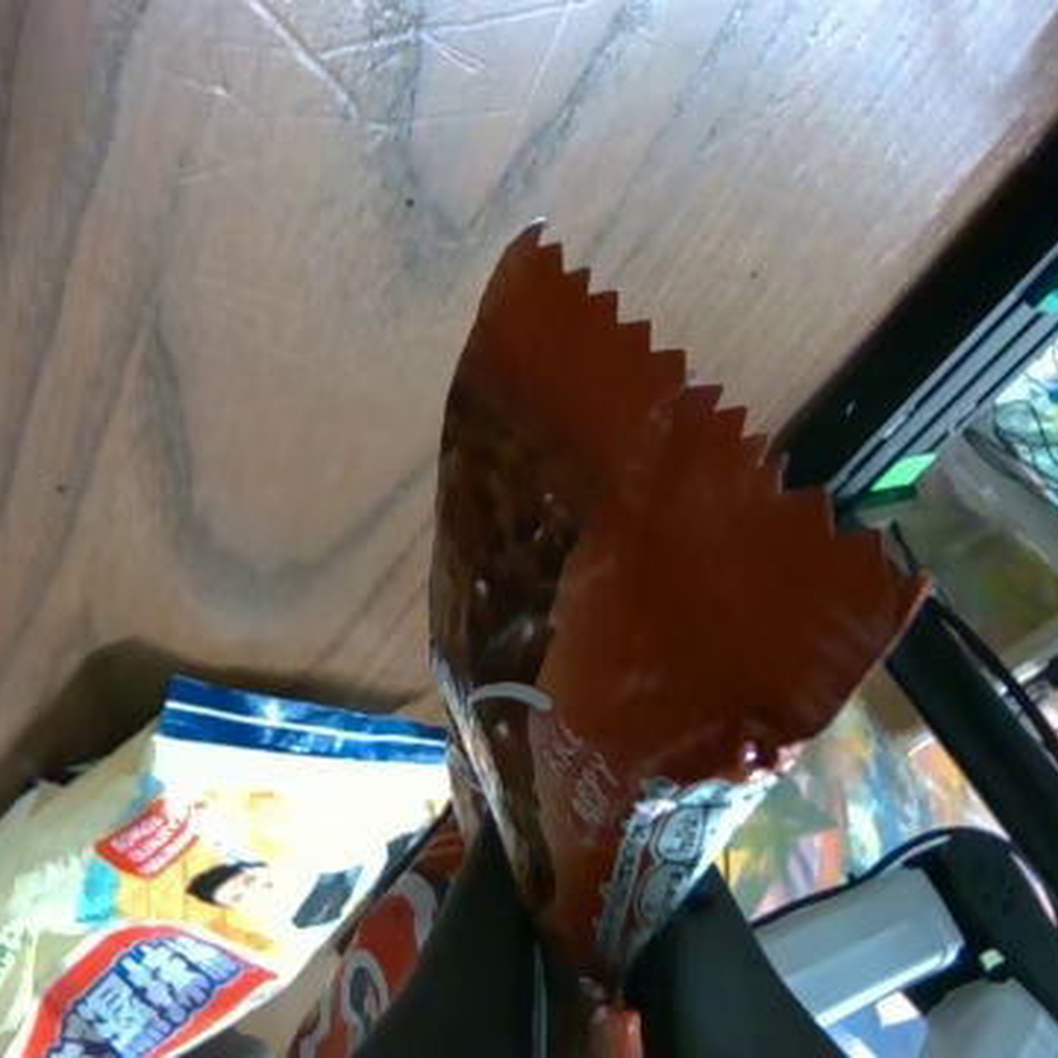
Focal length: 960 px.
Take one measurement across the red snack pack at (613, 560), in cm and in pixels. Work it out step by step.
True span: about 3.6 cm
Edge pixels: (459, 737), (742, 414)
Span in the image = sqrt((742 - 459)^2 + (737 - 414)^2) = 429 px
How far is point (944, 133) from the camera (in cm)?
20.9
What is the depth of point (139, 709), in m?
0.24
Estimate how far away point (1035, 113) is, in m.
0.22
